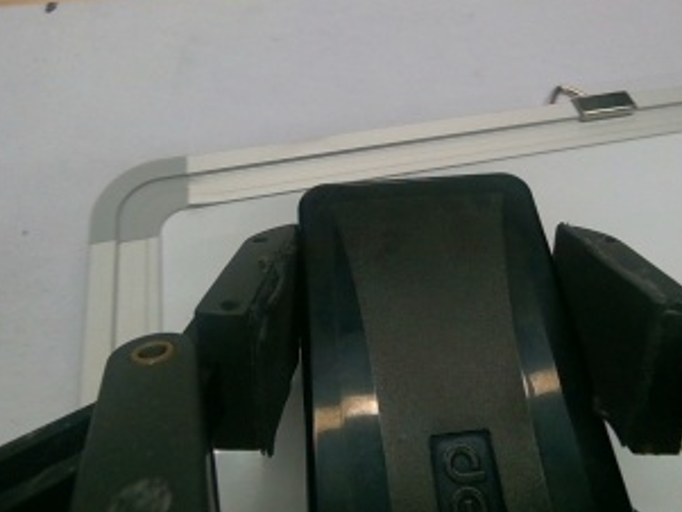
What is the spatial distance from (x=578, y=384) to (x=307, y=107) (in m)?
0.129

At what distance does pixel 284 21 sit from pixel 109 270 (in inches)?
4.84

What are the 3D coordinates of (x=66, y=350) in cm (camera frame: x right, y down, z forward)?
(-6.9, 2.4, 12.9)

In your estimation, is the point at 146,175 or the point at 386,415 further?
the point at 146,175

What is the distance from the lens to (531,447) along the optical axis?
0.069 m

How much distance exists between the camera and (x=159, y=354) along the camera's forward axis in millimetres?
69

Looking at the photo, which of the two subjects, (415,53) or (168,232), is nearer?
(168,232)

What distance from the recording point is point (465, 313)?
0.079m

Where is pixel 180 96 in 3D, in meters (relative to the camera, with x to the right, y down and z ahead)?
(-0.055, -0.055, 0.175)

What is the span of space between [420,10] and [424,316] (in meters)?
0.161

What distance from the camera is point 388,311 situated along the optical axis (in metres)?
0.080

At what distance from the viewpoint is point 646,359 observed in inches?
2.59

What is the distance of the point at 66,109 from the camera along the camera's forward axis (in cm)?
17.3

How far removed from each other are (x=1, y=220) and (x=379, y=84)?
0.126 meters

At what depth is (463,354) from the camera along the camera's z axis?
0.076 m

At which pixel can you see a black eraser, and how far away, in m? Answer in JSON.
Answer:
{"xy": [429, 325], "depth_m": 0.079}

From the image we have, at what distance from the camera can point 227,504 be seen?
0.103m

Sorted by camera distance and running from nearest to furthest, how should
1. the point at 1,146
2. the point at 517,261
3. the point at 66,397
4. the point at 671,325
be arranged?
the point at 671,325 < the point at 517,261 < the point at 66,397 < the point at 1,146
